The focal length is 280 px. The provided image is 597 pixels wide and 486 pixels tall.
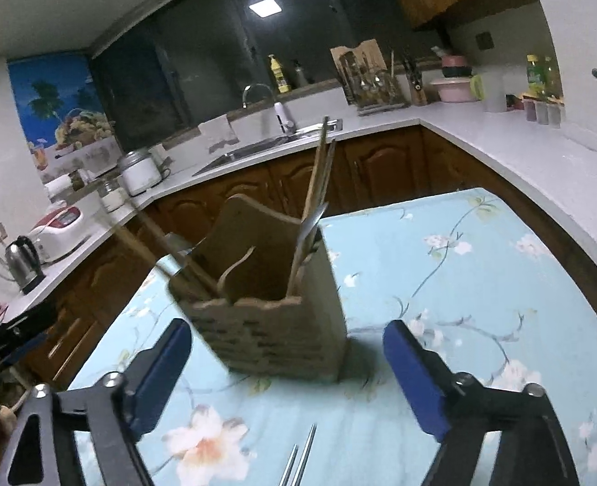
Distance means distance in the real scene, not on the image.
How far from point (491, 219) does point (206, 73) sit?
6.632ft

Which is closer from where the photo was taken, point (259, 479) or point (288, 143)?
point (259, 479)

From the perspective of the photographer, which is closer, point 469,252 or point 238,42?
point 469,252

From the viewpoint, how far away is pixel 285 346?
0.248m

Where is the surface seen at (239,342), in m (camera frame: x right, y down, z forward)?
(-0.058, 0.101, 0.267)

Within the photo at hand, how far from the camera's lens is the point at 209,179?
4.401 feet

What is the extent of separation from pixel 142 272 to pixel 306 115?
131.0 centimetres

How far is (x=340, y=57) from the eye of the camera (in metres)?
1.270

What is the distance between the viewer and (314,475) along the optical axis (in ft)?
0.583

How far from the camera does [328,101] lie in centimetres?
154.6

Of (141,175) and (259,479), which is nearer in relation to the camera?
(259,479)

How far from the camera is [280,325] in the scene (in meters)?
0.230

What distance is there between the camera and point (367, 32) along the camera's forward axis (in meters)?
1.375

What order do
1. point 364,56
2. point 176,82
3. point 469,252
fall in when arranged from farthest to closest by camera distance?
point 176,82, point 364,56, point 469,252

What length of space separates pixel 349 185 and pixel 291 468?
1185 mm

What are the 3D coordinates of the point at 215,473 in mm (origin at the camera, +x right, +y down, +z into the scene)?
(-76, 222, 194)

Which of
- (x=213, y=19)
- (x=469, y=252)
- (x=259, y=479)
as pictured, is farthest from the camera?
(x=213, y=19)

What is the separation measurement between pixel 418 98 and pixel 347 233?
1.237 m

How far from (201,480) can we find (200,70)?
2.209 metres

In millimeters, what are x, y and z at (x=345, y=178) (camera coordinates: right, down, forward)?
(215, -290, 1241)

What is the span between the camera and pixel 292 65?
5.032ft

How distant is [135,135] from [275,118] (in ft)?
4.175

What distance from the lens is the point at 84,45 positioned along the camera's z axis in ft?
4.646
